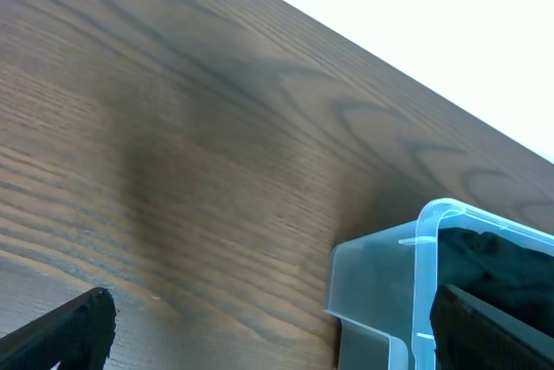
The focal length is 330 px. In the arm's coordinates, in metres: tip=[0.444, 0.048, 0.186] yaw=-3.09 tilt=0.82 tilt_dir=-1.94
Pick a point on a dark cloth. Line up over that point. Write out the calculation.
Dark cloth: at (508, 273)
Spot straight below the gripper: (167, 287)
Error right in the image ~ 0.235 m
Error up in the image ~ 0.012 m
Image right, in the arm's axes = (cos(yaw), sin(yaw)) = (cos(-3.09), sin(-3.09)) = (-0.999, -0.052)
Image up, in the arm's axes = (-sin(yaw), cos(yaw)) = (0.052, -0.999)
Move = error right * image right + error up * image up = 0.235 * (-0.999, -0.052) + 0.012 * (0.052, -0.999) = (-0.234, -0.024) m
Target = tip + move = (0.444, 0.048) + (-0.234, -0.024) = (0.210, 0.024) m
Distance to move = sqrt((-0.234)**2 + (-0.024)**2) = 0.235 m
Already lined up (within 0.02 m)? 0.235 >= 0.02, so no
